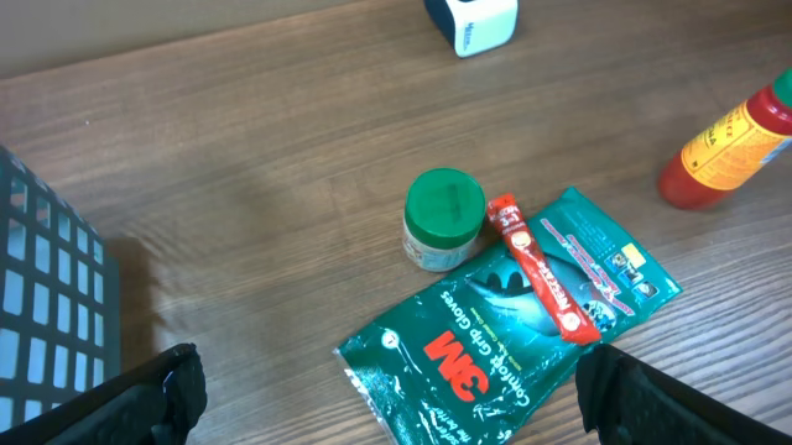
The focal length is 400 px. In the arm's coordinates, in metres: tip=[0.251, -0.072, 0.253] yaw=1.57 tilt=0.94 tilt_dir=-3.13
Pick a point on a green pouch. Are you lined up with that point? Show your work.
Green pouch: pixel (458, 362)
Where the gripper would land if lowered vertically: (397, 412)
Gap right in the picture: about 0.050 m
Gap up in the picture: about 0.038 m
Picture right, in the arm's axes = (cos(yaw), sin(yaw)) = (cos(1.57), sin(1.57)) = (0.001, 1.000)
Picture up, in the arm's axes = (-sin(yaw), cos(yaw)) = (-1.000, 0.001)
Move = gap right * picture right + gap up * picture up = 0.050 * (0.001, 1.000) + 0.038 * (-1.000, 0.001) = (-0.038, 0.050) m
Target = tip + move = (0.251, -0.072) + (-0.038, 0.050) = (0.213, -0.022) m
Distance to move = sqrt((-0.038)^2 + 0.050^2) = 0.063 m
Lined up (within 0.02 m)? 0.063 >= 0.02, so no
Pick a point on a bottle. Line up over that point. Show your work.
Bottle: pixel (727, 153)
Where the gripper would land if lowered vertically: (397, 412)
Gap right in the picture: about 0.287 m
Gap up in the picture: about 0.205 m
Picture right, in the arm's axes = (cos(yaw), sin(yaw)) = (cos(1.57), sin(1.57)) = (0.001, 1.000)
Picture up, in the arm's axes = (-sin(yaw), cos(yaw)) = (-1.000, 0.001)
Move = gap right * picture right + gap up * picture up = 0.287 * (0.001, 1.000) + 0.205 * (-1.000, 0.001) = (-0.205, 0.287) m
Target = tip + move = (0.251, -0.072) + (-0.205, 0.287) = (0.046, 0.215) m
Distance to move = sqrt((-0.205)^2 + 0.287^2) = 0.353 m
Already lined up (within 0.02 m)? 0.353 >= 0.02, so no
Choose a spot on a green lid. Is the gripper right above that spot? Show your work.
Green lid: pixel (443, 209)
Where the gripper would land if lowered vertically: (397, 412)
Gap right in the picture: about 0.035 m
Gap up in the picture: about 0.147 m
Picture right, in the arm's axes = (cos(yaw), sin(yaw)) = (cos(1.57), sin(1.57)) = (0.001, 1.000)
Picture up, in the arm's axes = (-sin(yaw), cos(yaw)) = (-1.000, 0.001)
Move = gap right * picture right + gap up * picture up = 0.035 * (0.001, 1.000) + 0.147 * (-1.000, 0.001) = (-0.147, 0.035) m
Target = tip + move = (0.251, -0.072) + (-0.147, 0.035) = (0.104, -0.037) m
Distance to move = sqrt((-0.147)^2 + 0.035^2) = 0.151 m
Lined up (within 0.02 m)? 0.151 >= 0.02, so no
